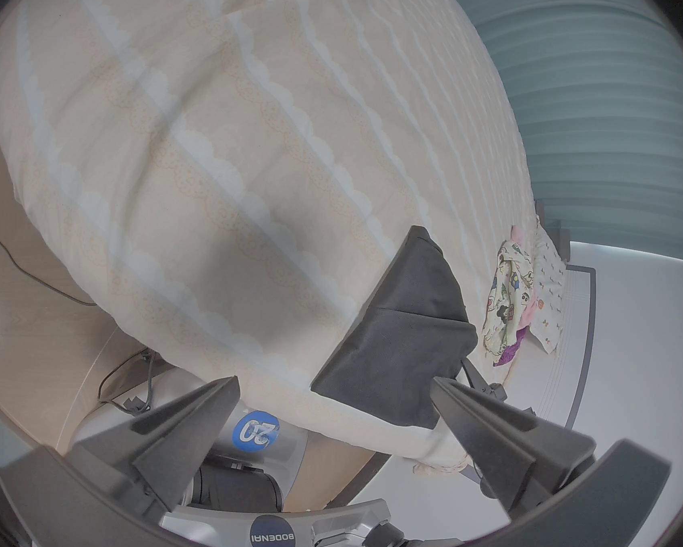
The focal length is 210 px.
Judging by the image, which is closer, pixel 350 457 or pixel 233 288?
pixel 233 288

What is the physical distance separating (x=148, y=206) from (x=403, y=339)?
0.824ft

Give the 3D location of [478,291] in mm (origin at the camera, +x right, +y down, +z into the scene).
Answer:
(293, 36, 403)

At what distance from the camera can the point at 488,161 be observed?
39.9 cm

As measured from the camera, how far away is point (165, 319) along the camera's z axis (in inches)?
4.17

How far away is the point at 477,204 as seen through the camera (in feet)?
1.178

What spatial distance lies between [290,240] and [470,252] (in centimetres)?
33.9

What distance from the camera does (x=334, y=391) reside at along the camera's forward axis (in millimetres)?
180

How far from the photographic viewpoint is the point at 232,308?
0.428 ft

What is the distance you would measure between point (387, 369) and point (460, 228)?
25.1cm

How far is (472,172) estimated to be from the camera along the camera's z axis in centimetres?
33.7

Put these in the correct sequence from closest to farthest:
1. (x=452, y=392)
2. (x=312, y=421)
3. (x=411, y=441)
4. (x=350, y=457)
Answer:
(x=452, y=392)
(x=312, y=421)
(x=411, y=441)
(x=350, y=457)

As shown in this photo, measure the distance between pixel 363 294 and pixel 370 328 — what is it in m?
0.033

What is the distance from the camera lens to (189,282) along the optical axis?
4.41 inches

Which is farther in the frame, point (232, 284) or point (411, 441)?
point (411, 441)

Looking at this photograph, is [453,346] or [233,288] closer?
[233,288]

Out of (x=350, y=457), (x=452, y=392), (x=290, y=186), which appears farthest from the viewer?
(x=350, y=457)

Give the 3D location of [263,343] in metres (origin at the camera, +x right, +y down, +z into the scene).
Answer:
(-0.059, 0.052, 0.146)

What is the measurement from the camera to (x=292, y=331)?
160 millimetres

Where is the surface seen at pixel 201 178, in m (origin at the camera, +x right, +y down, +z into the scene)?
(-0.086, -0.060, 0.108)

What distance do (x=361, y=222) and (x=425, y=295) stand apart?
11.7 centimetres

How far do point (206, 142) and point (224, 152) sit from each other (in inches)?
0.52

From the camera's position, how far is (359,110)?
0.173 metres
